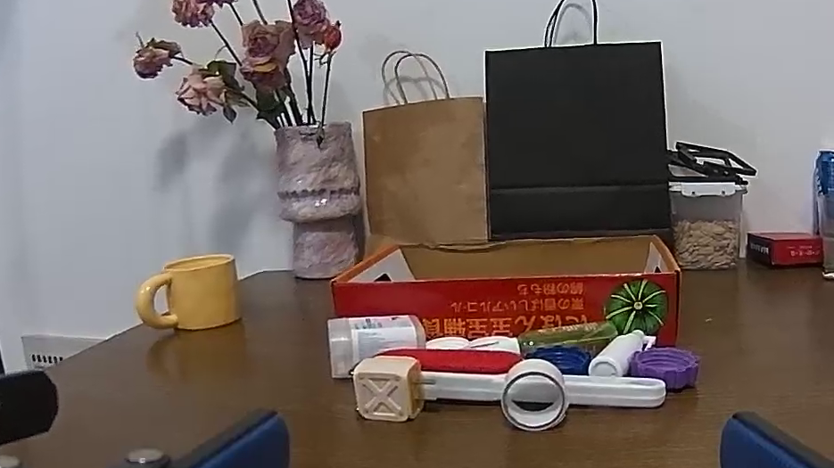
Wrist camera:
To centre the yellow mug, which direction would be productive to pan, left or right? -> Left
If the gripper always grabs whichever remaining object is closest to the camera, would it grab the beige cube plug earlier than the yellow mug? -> Yes
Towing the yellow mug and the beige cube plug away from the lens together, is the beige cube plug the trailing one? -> Yes
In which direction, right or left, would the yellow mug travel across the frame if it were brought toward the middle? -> Right
